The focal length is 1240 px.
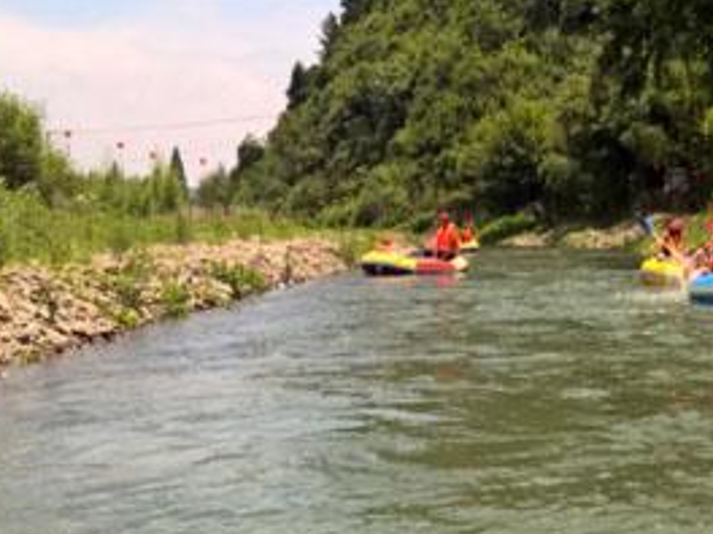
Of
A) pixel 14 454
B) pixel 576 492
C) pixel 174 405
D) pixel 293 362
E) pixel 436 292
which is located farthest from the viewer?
pixel 436 292

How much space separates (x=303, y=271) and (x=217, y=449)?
2152 cm

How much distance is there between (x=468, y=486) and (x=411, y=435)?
1533 mm

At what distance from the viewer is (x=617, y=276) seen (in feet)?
78.5

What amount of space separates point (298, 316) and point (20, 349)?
563 cm

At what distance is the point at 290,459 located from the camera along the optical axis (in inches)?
310

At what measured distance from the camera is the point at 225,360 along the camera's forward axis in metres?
13.0

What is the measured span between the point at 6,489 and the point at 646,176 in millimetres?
40611

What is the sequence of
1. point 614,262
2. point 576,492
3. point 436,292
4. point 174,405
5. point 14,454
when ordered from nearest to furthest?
point 576,492 < point 14,454 < point 174,405 < point 436,292 < point 614,262

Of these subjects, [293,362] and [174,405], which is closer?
[174,405]

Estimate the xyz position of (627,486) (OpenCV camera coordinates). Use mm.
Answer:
(1439, 1161, 6634)

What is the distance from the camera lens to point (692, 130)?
4160 cm

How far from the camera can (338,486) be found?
23.3 ft

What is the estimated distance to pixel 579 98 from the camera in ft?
159

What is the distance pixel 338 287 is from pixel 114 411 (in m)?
15.3

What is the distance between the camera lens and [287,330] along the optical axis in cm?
1599

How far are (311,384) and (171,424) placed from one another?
2.15 metres

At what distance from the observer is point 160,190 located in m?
35.8

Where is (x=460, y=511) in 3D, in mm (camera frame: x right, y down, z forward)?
(531, 1238, 6401)

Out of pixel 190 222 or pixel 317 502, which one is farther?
pixel 190 222

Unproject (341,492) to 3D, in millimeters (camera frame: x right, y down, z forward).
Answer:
(-79, 1242, 6971)

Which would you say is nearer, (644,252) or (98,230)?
(98,230)

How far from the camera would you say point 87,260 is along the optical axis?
785 inches
